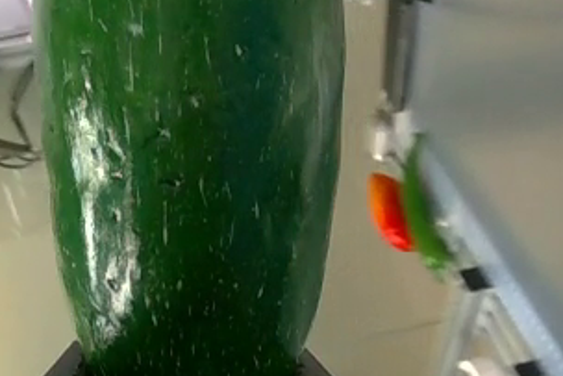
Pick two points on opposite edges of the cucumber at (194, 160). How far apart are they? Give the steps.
Real size: about 4.5 cm
Edge pixels: (47, 165), (339, 156)
Size in pixels = sqrt((339 - 47)^2 + (165 - 156)^2) = 292 px
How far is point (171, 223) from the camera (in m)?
0.105
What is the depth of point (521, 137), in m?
0.617
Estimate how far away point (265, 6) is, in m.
0.095
